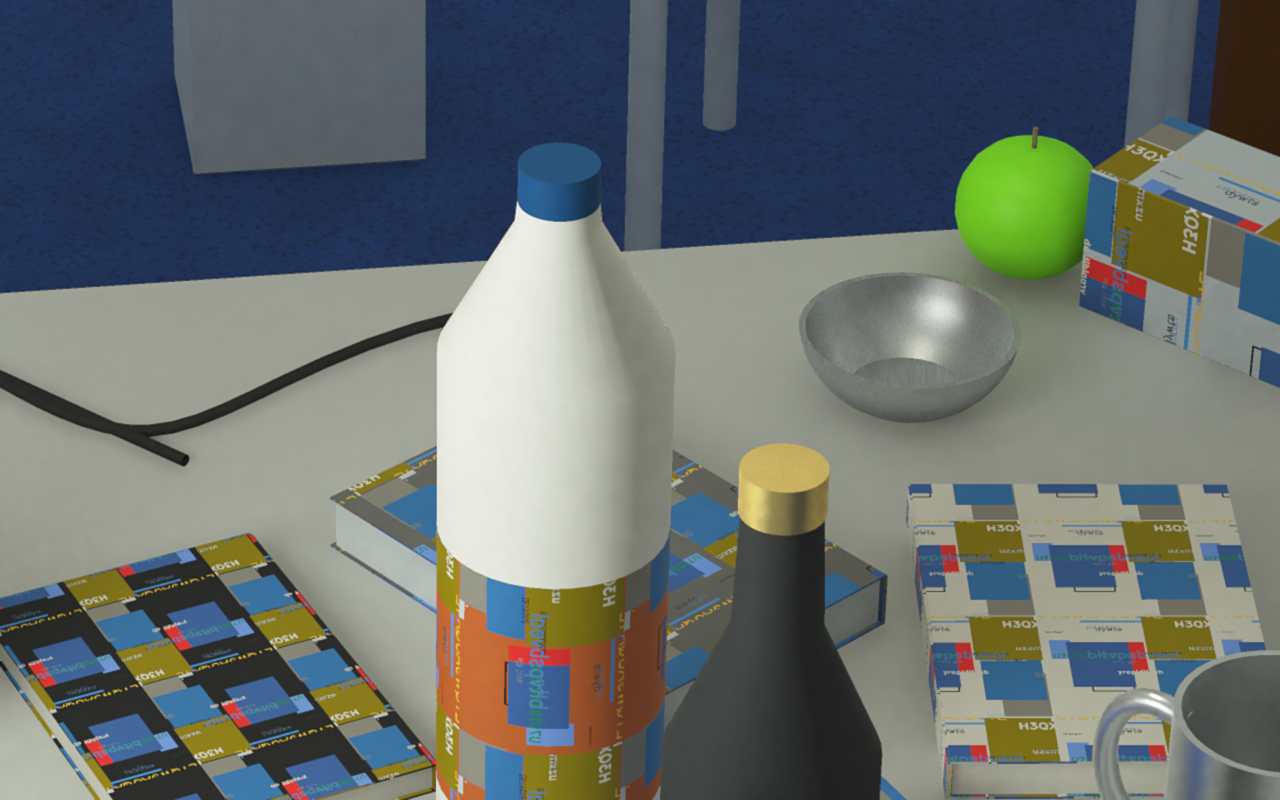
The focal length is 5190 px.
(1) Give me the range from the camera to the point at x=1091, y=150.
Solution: about 4.37 metres
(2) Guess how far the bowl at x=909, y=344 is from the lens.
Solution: about 2.35 metres
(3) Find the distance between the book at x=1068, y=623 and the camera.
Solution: about 2.15 metres
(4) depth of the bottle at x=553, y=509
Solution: about 1.90 metres
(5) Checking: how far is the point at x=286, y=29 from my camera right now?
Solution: about 4.24 metres
